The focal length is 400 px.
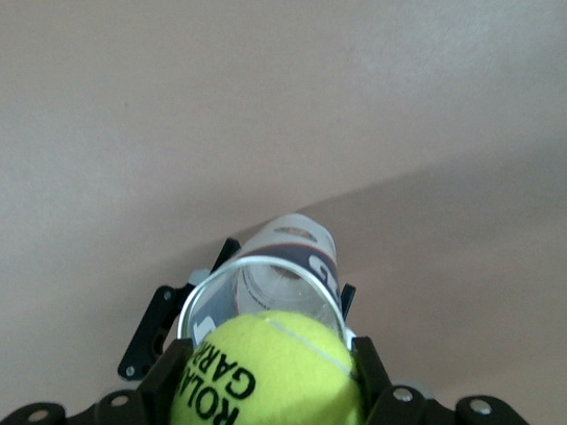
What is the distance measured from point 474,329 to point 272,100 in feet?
0.96

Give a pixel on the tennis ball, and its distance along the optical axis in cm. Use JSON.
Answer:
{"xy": [269, 381], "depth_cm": 10.9}

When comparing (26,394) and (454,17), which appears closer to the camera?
(454,17)

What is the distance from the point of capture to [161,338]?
25.4 centimetres

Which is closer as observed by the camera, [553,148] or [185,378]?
[185,378]

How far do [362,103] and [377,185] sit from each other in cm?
7.5

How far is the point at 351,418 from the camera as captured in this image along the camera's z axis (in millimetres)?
111

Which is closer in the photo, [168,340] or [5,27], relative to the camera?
[168,340]

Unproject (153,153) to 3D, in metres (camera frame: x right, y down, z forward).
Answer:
(-0.120, -0.055, 0.378)

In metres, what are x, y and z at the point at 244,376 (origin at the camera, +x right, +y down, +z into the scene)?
(-0.011, 0.045, 0.111)

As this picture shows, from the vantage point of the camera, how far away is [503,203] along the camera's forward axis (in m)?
0.36

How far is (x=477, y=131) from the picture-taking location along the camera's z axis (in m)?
0.35

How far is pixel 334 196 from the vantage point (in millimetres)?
371

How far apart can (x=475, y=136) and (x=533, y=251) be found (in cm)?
12.2

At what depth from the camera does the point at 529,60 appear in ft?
1.09

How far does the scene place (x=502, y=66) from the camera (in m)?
0.33

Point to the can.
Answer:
[275,267]

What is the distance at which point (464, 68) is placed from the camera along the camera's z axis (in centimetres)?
33.8

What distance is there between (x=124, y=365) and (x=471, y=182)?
12.28 inches
